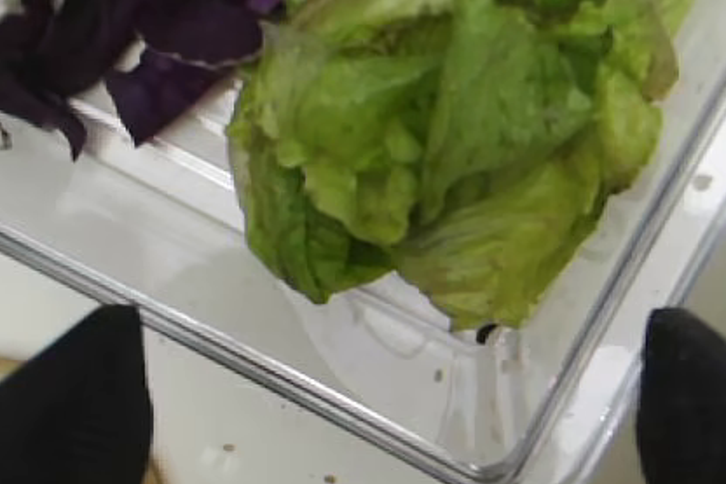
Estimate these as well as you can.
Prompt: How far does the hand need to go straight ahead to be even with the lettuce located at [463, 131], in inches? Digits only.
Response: 2

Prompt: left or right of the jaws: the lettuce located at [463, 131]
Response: right

